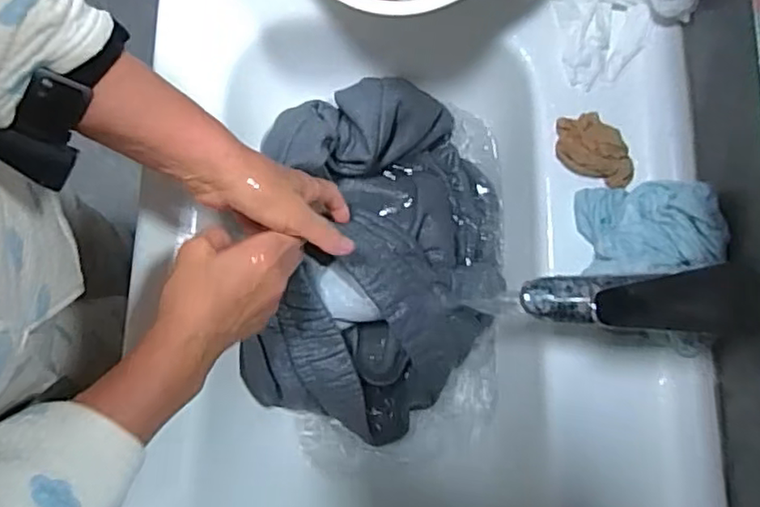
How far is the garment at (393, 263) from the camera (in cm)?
58.0
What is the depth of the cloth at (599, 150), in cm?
53.7
